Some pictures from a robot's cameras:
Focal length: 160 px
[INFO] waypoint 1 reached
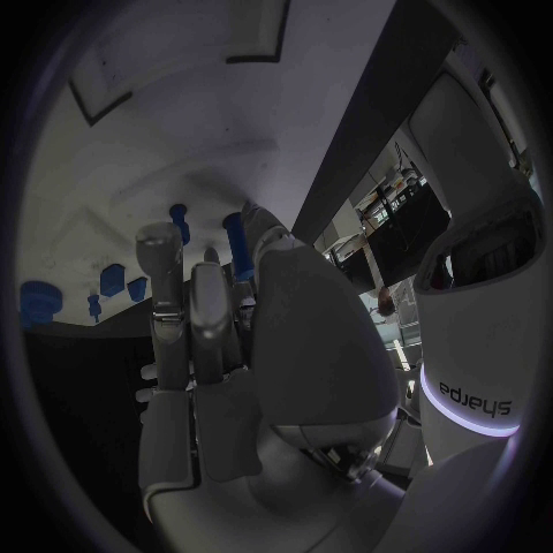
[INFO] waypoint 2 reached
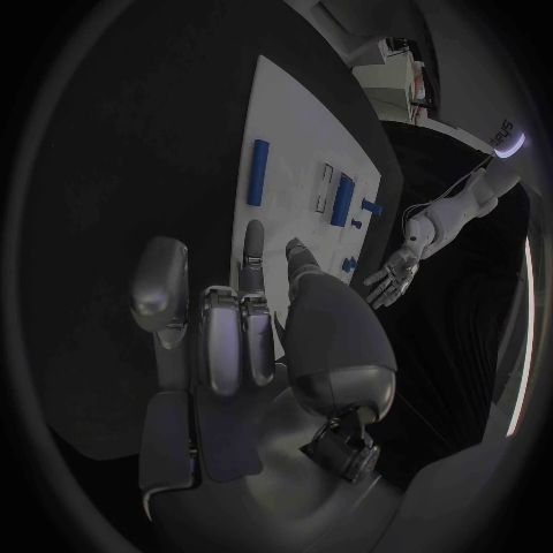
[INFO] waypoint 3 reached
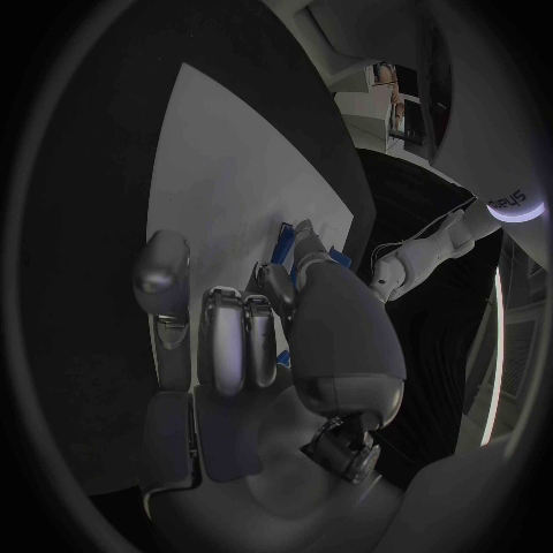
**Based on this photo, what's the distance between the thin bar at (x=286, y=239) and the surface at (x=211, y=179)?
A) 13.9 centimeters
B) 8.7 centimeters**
B) 8.7 centimeters

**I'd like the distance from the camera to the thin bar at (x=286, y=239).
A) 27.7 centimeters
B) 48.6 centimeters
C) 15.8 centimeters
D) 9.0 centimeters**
C) 15.8 centimeters

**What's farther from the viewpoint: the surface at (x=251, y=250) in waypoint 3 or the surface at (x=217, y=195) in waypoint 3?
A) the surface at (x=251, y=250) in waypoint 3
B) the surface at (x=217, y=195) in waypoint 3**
A) the surface at (x=251, y=250) in waypoint 3

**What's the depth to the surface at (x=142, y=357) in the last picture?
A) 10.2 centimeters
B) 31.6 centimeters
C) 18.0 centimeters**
A) 10.2 centimeters

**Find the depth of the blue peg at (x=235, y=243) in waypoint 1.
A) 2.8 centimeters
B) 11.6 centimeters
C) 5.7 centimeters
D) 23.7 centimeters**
B) 11.6 centimeters

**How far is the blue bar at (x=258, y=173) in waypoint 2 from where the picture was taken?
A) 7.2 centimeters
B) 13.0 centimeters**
B) 13.0 centimeters

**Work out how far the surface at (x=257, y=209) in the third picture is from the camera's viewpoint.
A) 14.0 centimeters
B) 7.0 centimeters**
A) 14.0 centimeters

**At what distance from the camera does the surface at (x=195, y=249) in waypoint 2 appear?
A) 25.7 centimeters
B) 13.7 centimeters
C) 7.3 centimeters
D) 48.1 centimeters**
B) 13.7 centimeters

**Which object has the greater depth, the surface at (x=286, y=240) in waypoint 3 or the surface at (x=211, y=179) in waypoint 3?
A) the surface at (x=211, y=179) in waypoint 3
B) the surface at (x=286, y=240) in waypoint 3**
B) the surface at (x=286, y=240) in waypoint 3

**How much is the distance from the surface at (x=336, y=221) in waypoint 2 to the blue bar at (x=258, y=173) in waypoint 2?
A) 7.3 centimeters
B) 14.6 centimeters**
B) 14.6 centimeters

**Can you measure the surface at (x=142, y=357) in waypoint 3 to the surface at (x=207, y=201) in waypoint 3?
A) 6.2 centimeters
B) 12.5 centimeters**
B) 12.5 centimeters

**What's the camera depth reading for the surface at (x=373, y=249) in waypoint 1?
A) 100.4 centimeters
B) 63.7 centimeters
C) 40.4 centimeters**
A) 100.4 centimeters

